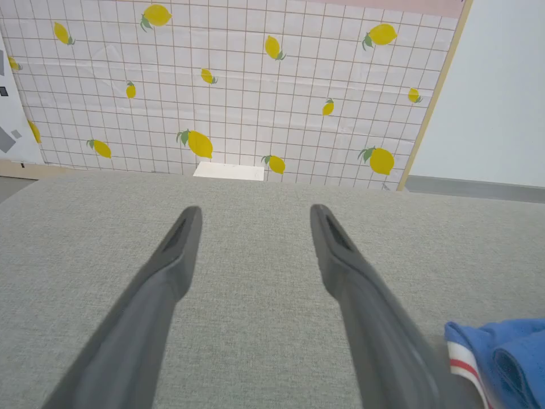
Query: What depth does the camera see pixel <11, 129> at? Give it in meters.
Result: Roughly 0.830 meters from the viewpoint.
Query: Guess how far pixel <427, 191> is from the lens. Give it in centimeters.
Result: Close to 120.4 centimeters.
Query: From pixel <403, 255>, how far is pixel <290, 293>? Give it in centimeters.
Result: Approximately 13.1 centimeters.
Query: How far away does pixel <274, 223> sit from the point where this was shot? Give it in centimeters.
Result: Approximately 31.3 centimeters.
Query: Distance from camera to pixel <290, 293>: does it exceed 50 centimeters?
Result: Nope.
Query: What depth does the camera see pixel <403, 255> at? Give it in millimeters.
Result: I'd say 291 millimeters.
